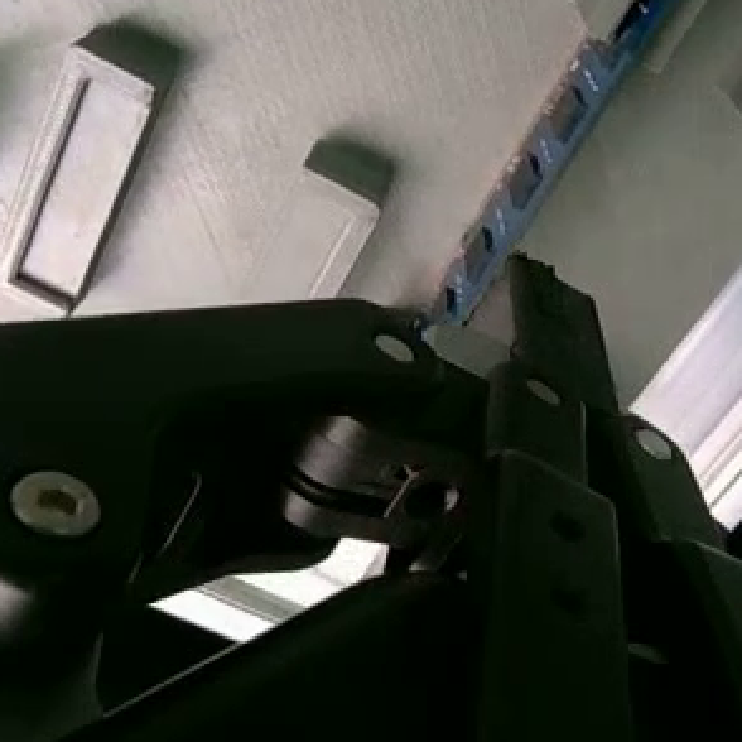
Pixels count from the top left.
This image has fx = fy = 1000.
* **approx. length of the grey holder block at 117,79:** 2.3 in
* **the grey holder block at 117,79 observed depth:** 7.3 in
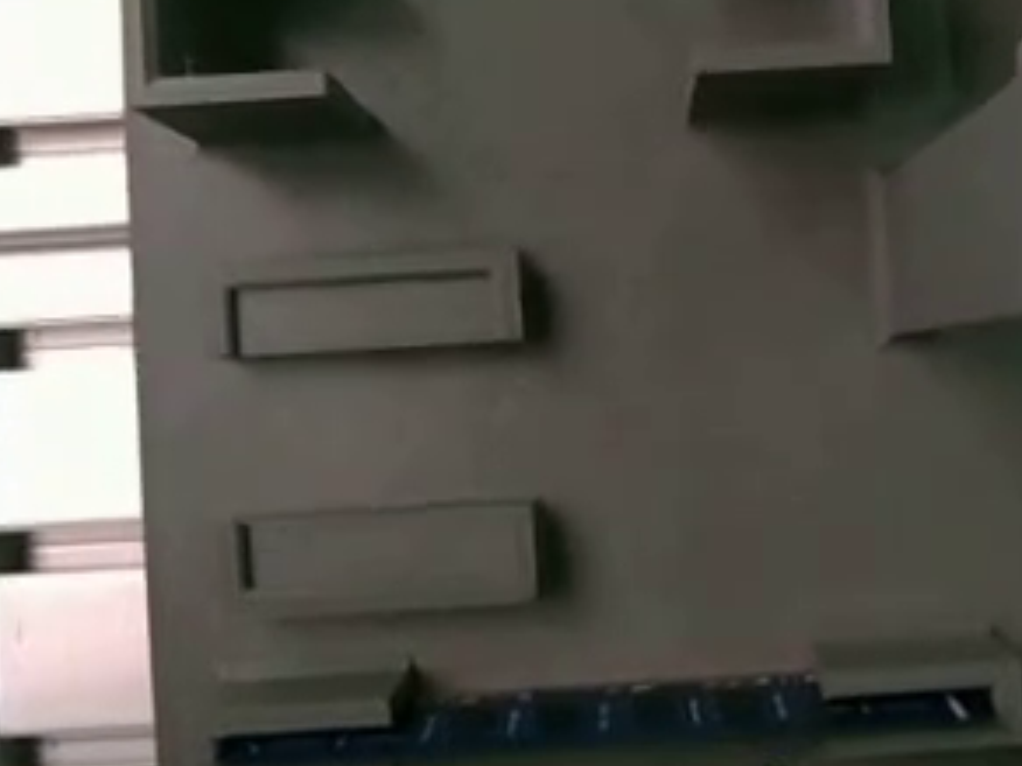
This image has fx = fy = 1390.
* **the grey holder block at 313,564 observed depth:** 10.0 in
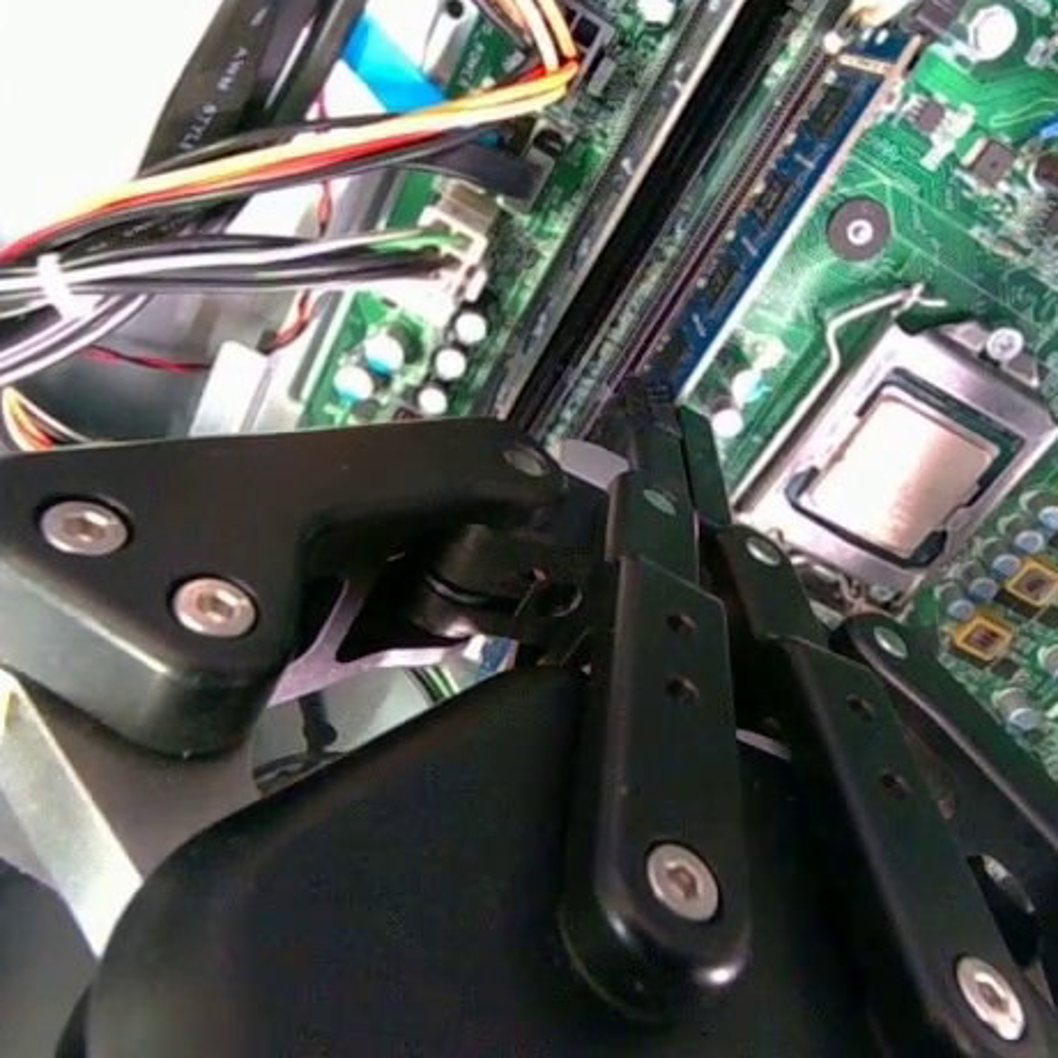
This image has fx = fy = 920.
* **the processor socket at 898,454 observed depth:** 7.6 in
